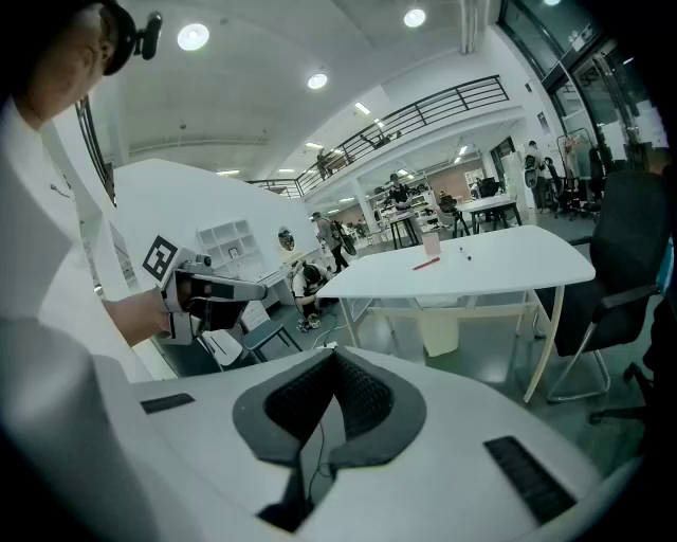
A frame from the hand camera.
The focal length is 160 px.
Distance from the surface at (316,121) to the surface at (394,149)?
3.03 m.
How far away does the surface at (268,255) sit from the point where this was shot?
3.17 m.
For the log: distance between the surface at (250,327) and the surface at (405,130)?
6.34 m.
